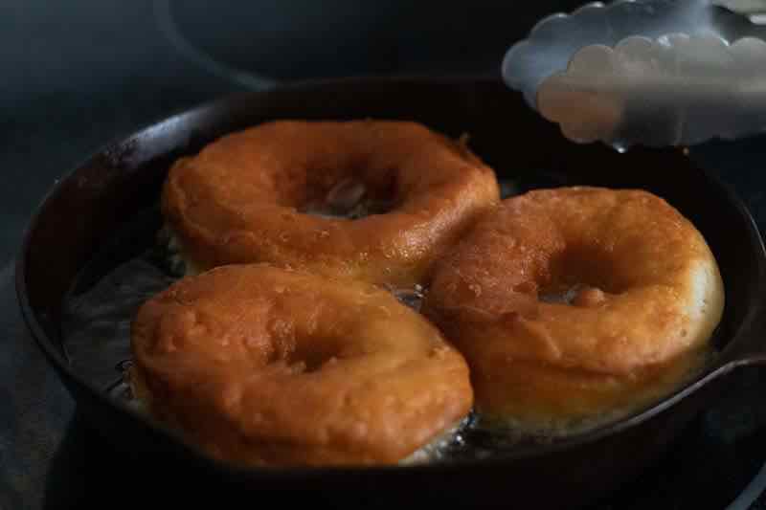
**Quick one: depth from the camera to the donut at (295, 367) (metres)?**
0.396 metres.

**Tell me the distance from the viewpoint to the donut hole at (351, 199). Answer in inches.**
19.6 inches.

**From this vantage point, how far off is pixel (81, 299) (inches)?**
18.5 inches.

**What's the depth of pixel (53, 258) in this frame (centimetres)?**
46.4 centimetres.

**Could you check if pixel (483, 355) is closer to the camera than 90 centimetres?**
Yep.

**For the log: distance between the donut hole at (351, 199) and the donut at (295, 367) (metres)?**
0.112 metres.

